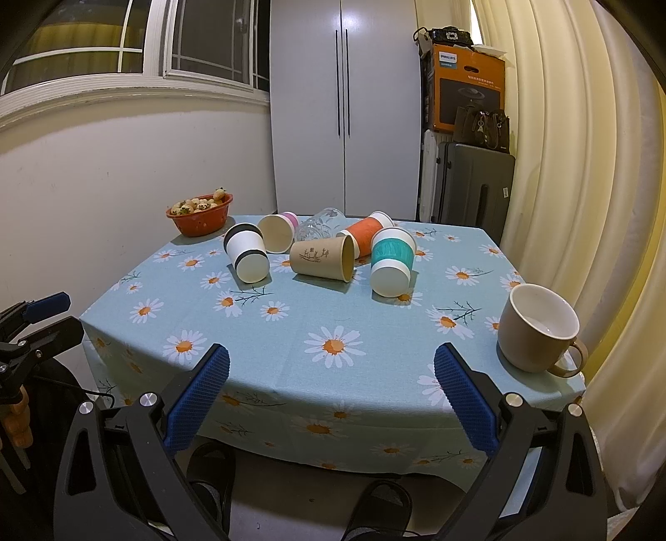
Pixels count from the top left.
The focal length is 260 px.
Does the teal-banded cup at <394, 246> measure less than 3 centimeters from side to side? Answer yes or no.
No
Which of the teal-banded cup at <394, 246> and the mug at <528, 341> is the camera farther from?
The teal-banded cup
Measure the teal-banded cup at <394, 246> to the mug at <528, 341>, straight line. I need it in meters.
~0.22 meters
